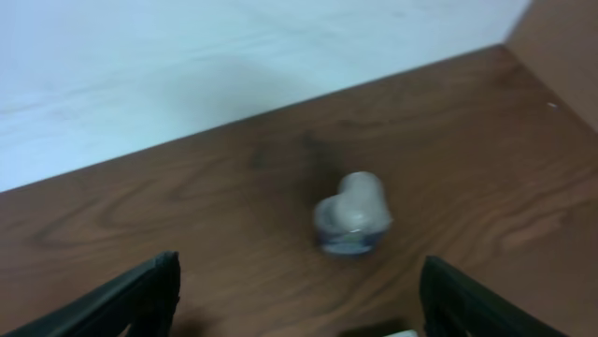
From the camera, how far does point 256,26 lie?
383mm

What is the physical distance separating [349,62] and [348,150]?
14.6 cm

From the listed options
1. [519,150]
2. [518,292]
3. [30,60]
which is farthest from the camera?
[519,150]

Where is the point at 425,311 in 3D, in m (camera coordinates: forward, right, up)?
(0.090, 0.039, -0.043)

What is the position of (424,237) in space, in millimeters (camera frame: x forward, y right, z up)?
(422, 179, -98)

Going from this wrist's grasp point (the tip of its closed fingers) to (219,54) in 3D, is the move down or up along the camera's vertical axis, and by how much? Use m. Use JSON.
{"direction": "up", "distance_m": 0.183}

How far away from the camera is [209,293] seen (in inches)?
15.46

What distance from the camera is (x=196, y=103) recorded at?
46.0 centimetres

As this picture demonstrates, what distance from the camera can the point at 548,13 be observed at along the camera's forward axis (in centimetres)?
51.7

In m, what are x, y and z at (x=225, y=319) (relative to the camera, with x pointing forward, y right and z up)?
(0.376, -0.088, -0.190)

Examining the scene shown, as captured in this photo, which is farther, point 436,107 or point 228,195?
point 436,107

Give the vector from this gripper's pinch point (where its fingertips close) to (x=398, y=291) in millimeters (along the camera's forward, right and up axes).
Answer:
(292, 131, -124)

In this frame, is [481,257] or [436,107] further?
[436,107]

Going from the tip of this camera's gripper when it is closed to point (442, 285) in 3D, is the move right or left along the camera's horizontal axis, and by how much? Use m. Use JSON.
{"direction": "right", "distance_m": 0.039}

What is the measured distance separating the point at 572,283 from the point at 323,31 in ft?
1.53

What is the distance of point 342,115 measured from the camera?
0.53m

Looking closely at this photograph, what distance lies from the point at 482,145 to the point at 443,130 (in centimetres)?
6.5

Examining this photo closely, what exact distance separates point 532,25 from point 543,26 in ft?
0.07

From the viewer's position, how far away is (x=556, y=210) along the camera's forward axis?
43.6cm

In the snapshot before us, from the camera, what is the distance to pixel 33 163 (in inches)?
17.43

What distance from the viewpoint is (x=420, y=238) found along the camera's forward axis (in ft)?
1.38

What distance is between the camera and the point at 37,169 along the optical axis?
457mm

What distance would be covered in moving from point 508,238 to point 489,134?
180 mm

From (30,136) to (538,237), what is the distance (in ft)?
2.32

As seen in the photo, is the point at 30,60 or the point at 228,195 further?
the point at 228,195

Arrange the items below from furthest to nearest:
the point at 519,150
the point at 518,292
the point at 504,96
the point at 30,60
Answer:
the point at 504,96 > the point at 519,150 > the point at 518,292 > the point at 30,60

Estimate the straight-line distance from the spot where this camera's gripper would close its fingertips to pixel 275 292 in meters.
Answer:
0.32
